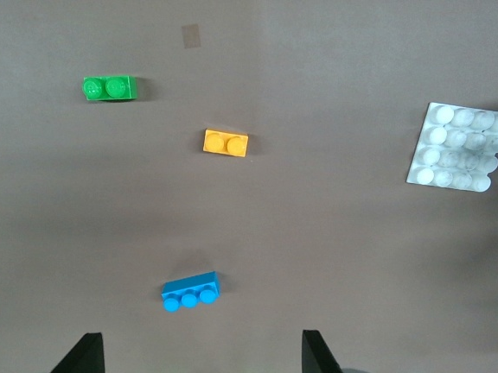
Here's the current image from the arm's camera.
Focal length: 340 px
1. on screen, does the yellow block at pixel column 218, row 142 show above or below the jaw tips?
Above
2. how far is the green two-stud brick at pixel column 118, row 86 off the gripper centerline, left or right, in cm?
Left 13.5 cm
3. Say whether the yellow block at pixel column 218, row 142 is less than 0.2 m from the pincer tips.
No
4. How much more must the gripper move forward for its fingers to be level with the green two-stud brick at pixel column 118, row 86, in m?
0.301 m
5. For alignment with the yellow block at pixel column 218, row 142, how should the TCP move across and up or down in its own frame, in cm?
Left 0.1 cm / up 13.3 cm
